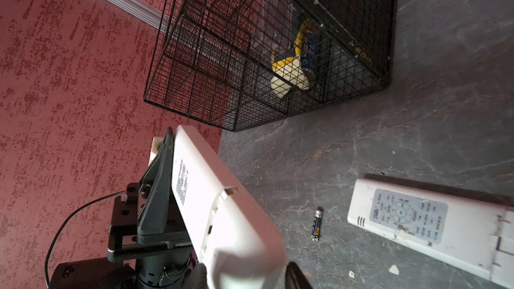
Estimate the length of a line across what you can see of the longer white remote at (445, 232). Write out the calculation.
Physical size ~ 5.4 cm
Endpoints: (435, 258), (460, 197)
Size in the image = sqrt((460 - 435)**2 + (258 - 197)**2) = 66 px
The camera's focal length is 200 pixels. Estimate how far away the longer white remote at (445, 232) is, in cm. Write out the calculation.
Depth = focal length * physical size / size in the image = 200 * 5.4 / 66 = 16.4 cm
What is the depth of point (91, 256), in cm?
52.7
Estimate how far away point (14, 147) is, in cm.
46.0
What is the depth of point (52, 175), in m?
0.492
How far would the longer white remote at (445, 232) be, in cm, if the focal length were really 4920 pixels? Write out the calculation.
Depth = focal length * physical size / size in the image = 4920 * 5.4 / 66 = 402.5 cm
